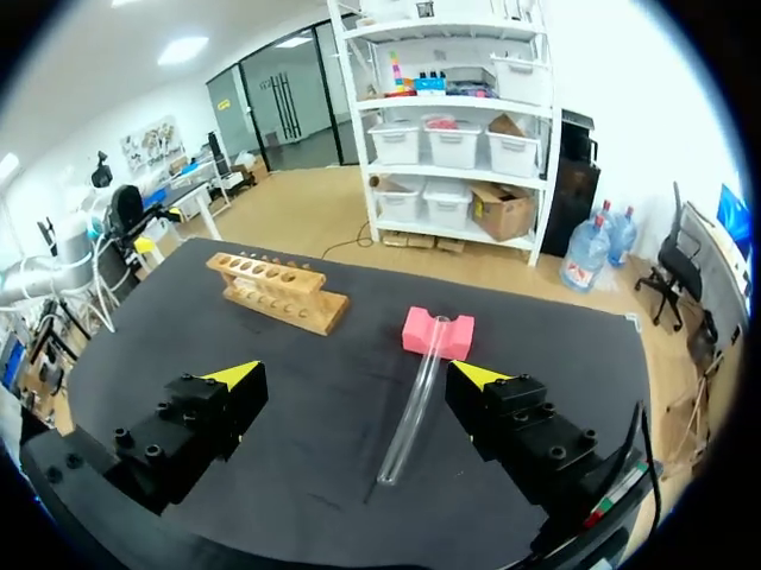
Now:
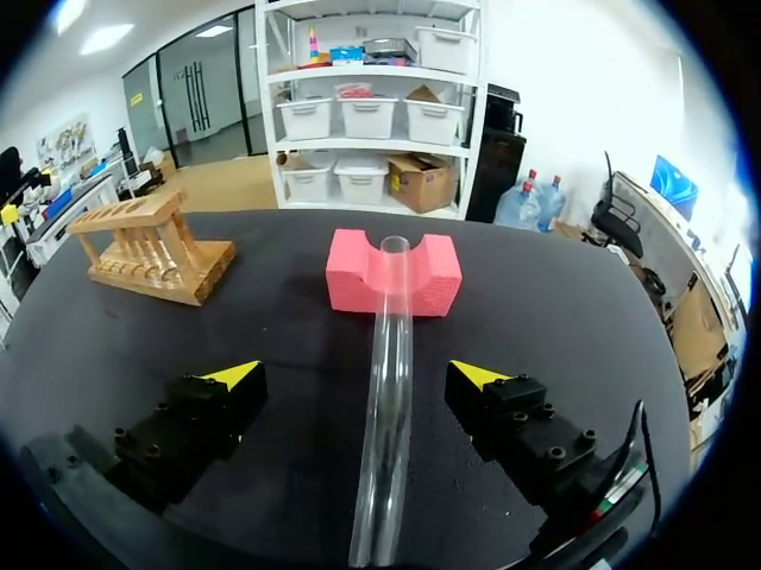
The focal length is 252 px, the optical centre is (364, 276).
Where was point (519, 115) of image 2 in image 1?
[594, 143]
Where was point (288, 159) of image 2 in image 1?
[380, 181]
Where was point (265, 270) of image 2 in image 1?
[367, 318]
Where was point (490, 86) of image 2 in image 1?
[565, 112]
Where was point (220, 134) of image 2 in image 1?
[310, 139]
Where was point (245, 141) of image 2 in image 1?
[336, 150]
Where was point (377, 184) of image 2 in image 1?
[462, 211]
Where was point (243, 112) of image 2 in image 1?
[332, 119]
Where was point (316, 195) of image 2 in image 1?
[406, 216]
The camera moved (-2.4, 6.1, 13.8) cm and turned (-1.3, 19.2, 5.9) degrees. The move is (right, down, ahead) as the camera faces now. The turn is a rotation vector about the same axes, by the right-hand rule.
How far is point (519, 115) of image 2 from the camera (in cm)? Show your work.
In image 1: (594, 143)
Lens distortion: too large to triangulate
Depth: about 116.7 cm
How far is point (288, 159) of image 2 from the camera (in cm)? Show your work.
In image 1: (380, 181)
Lens distortion: too large to triangulate
Depth: about 127.0 cm
